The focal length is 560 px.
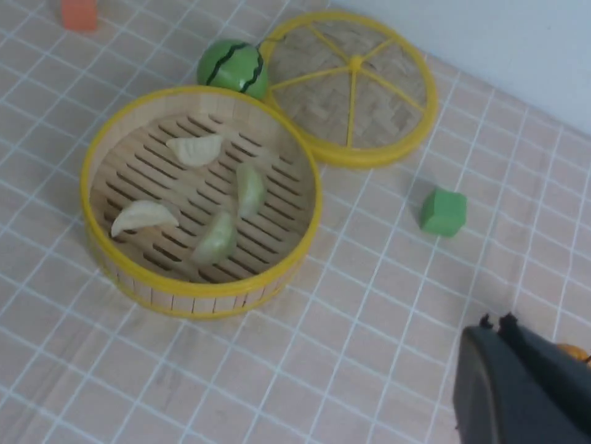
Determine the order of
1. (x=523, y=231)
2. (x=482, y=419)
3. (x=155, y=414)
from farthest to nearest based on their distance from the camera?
(x=523, y=231), (x=155, y=414), (x=482, y=419)

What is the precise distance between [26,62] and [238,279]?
35.8 centimetres

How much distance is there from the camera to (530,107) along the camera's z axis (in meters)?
0.743

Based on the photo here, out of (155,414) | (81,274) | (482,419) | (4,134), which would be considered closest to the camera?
(482,419)

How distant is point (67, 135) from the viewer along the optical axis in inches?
23.20

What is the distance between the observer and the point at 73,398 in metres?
0.461

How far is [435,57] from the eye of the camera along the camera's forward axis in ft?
2.481

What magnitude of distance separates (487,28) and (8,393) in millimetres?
651

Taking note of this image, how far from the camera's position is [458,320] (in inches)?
22.41

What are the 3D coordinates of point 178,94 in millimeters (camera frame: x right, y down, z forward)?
(-119, -129, 564)

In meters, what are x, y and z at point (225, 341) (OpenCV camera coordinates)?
(-0.065, 0.110, 0.511)

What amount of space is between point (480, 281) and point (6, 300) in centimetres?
46.6

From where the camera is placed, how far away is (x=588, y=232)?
0.657m

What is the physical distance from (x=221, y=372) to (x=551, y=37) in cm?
53.5

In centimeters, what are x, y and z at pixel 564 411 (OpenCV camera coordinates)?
(4.0, 2.8, 8.4)

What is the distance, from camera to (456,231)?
1.996ft

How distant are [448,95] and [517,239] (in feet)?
0.686

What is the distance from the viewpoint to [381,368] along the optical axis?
0.528 metres

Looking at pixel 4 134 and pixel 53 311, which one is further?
pixel 4 134

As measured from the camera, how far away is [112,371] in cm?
47.9

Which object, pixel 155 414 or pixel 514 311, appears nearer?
pixel 155 414

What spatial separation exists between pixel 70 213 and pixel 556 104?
601mm

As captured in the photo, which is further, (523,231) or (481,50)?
(481,50)
